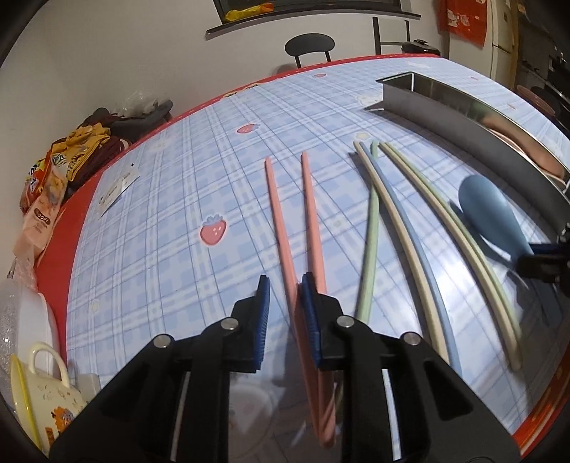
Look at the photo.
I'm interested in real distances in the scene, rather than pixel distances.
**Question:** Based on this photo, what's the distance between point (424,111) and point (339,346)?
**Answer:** 9.6 in.

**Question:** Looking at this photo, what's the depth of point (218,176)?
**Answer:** 8.4 in.

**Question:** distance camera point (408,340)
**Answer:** 2.5 in.

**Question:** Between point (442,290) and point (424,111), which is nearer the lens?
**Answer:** Point (442,290).

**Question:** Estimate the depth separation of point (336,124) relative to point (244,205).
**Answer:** 1.8 in.

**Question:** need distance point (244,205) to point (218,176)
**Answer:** 2.3 in.

